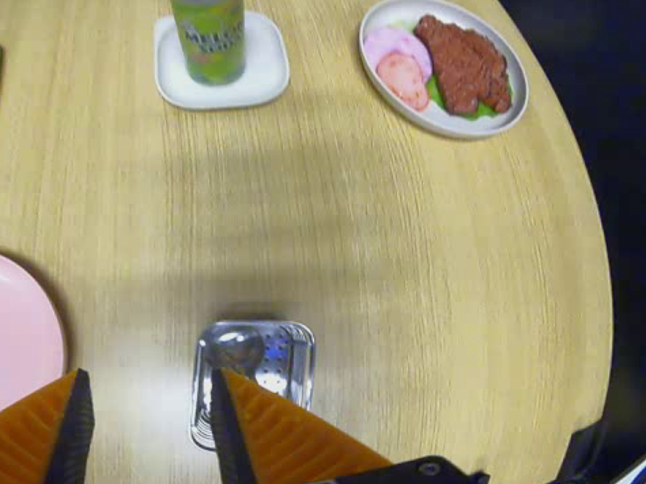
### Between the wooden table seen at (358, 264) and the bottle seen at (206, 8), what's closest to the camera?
The bottle

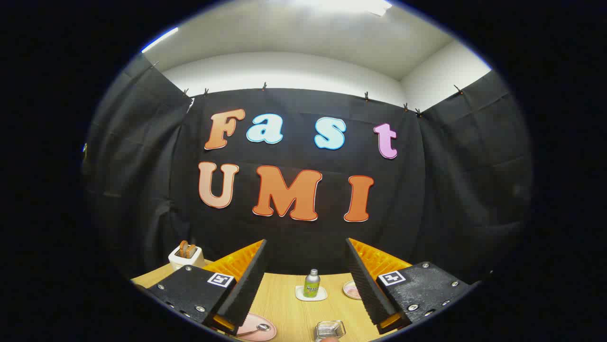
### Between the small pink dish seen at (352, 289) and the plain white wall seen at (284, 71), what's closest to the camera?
The small pink dish

